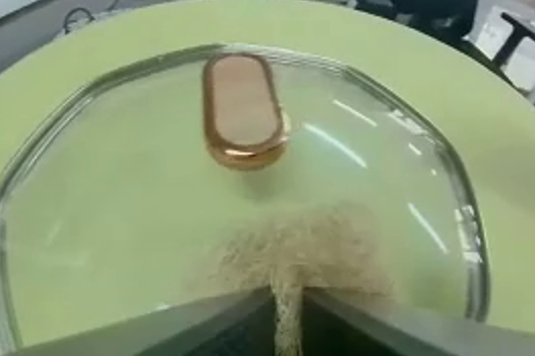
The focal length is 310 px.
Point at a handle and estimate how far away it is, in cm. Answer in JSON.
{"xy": [243, 108], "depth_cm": 13.1}
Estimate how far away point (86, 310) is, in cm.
12.9
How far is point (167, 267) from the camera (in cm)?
15.2
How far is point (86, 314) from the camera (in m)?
0.128
